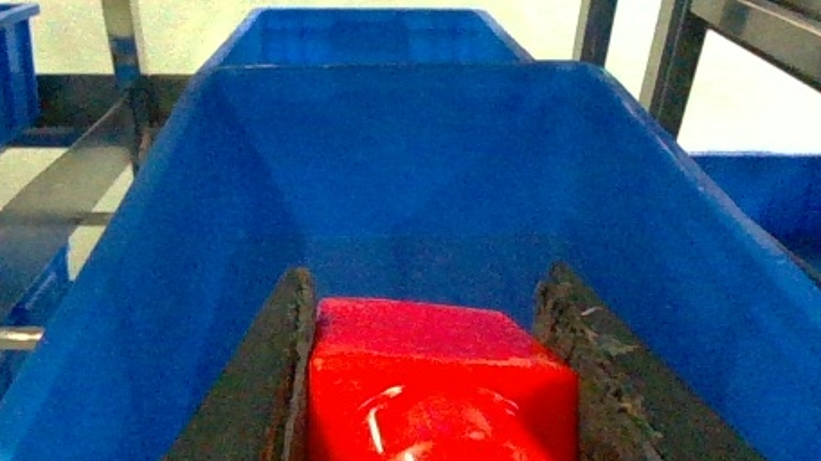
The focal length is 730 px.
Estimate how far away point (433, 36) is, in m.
1.026
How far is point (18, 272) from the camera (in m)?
0.660
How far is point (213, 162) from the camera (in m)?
0.546
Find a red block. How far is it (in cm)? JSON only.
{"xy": [442, 404], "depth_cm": 7.5}
